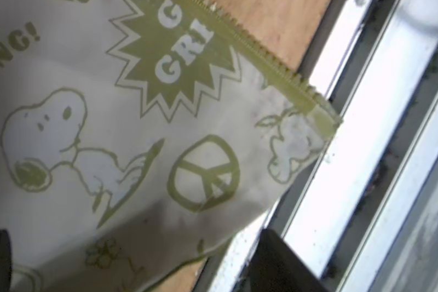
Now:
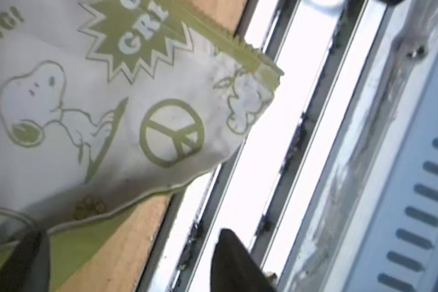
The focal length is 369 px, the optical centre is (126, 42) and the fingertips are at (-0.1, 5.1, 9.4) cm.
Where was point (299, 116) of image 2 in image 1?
[380, 149]
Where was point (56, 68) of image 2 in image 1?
[75, 97]
